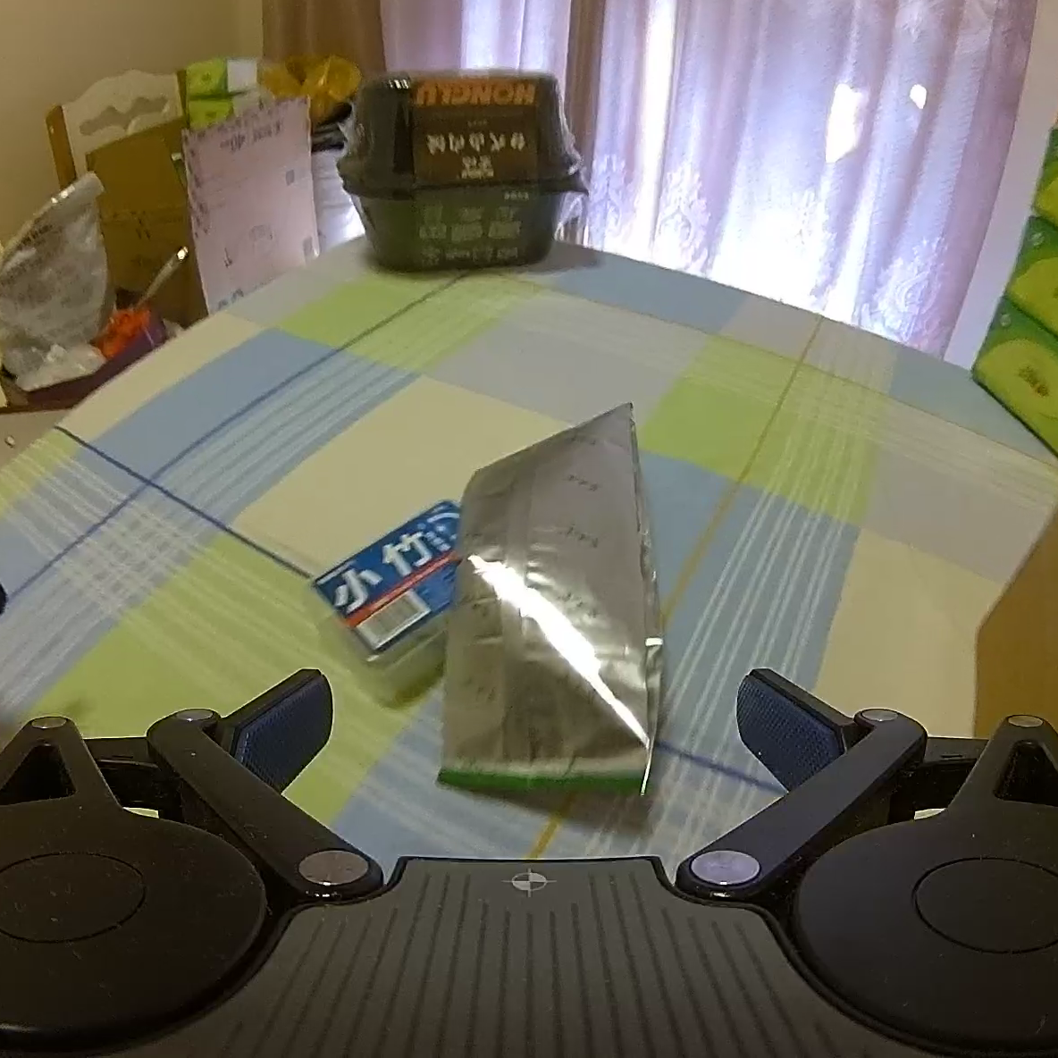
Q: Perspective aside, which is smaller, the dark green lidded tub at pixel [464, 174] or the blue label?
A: the blue label
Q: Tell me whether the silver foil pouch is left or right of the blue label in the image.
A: right
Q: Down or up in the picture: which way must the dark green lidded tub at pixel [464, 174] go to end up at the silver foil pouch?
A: down
